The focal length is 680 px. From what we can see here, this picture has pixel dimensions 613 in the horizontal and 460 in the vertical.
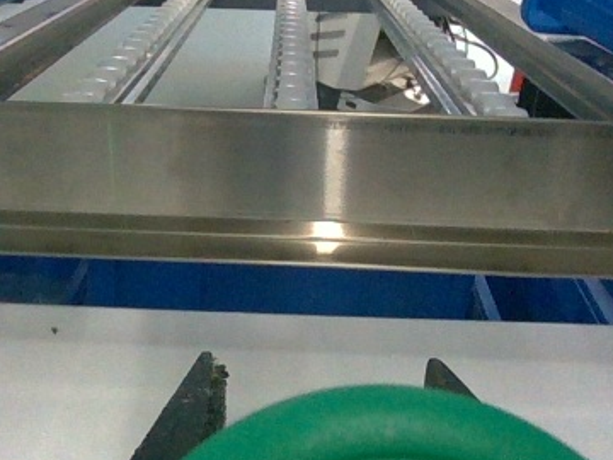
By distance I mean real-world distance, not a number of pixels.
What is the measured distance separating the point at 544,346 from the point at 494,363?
0.043m

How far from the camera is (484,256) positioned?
42.3 centimetres

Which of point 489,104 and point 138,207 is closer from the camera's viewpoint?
point 138,207

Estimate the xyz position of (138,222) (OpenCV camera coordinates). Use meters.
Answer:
(-0.098, -0.004, 0.395)

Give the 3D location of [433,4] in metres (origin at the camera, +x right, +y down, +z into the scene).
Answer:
(0.179, -0.323, 0.991)

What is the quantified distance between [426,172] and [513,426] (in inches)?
12.31

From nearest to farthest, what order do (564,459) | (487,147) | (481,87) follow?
(564,459), (487,147), (481,87)

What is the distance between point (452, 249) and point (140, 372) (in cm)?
21.1

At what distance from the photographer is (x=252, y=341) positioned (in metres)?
0.464

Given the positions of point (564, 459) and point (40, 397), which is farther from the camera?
point (40, 397)

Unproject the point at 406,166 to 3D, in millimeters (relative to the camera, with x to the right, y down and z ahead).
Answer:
(54, -35, 379)

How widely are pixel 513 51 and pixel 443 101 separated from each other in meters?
0.092

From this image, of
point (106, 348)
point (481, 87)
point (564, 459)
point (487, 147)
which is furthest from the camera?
point (481, 87)

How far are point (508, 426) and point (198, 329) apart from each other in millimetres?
407

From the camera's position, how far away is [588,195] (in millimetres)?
394

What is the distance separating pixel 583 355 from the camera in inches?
18.85

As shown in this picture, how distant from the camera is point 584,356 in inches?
18.80

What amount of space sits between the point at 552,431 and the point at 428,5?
731 mm

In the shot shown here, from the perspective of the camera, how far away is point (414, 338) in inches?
18.86

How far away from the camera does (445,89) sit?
61.3 cm

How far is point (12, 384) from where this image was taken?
1.383 feet

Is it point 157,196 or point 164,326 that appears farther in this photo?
point 164,326

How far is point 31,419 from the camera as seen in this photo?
0.401 m
